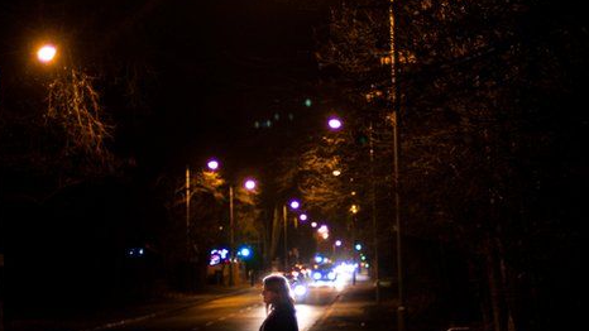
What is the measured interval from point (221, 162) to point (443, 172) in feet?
188

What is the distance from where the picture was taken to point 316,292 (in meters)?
72.5

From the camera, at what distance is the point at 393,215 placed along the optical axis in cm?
2351

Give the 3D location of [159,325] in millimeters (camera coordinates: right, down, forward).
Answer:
(-4931, 5862, 37895)

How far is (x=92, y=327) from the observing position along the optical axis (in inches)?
1498

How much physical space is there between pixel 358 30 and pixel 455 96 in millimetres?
6529

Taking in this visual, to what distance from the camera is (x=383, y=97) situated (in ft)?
28.1

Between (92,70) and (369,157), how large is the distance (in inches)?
303

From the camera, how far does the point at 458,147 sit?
51.0ft

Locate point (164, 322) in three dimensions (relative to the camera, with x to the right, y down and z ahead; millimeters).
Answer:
(-4957, 6026, 39581)

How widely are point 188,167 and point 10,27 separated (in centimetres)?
3597

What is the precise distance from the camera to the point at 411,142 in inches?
713

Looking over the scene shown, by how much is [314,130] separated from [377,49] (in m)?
13.6

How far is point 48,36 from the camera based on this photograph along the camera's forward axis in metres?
24.8

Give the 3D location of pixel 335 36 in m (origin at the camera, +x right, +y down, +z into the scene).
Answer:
(0.72, -2.27, 18.19)

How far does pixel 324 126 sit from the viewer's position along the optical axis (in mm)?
24941

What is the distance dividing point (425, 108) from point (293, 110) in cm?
465

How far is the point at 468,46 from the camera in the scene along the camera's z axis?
30.7 ft
